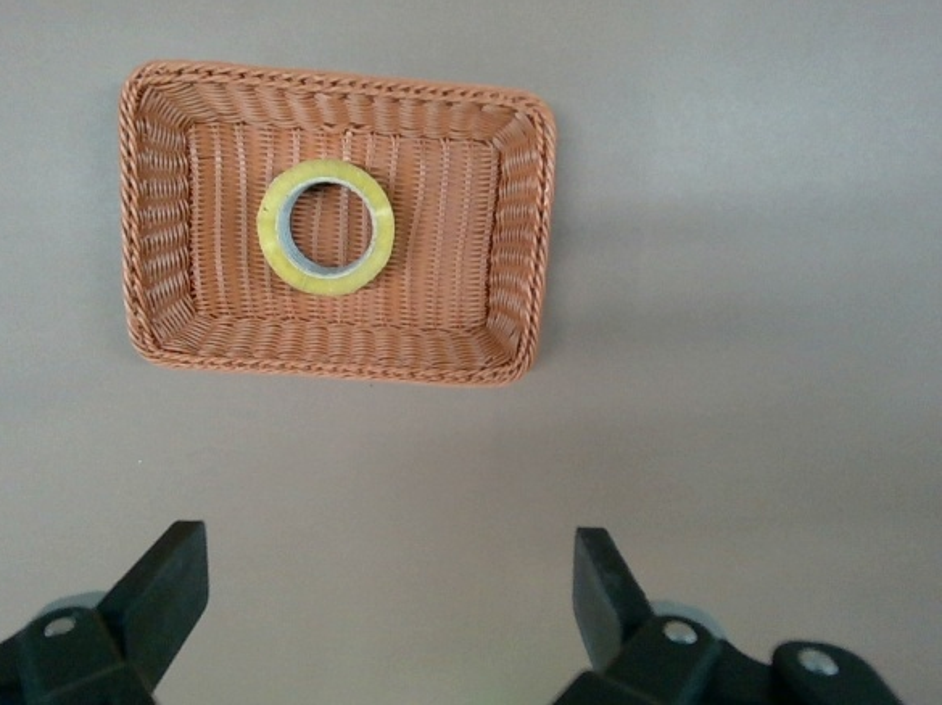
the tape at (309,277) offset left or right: left by 9 cm
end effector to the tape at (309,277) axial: 37 cm
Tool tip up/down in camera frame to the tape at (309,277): up
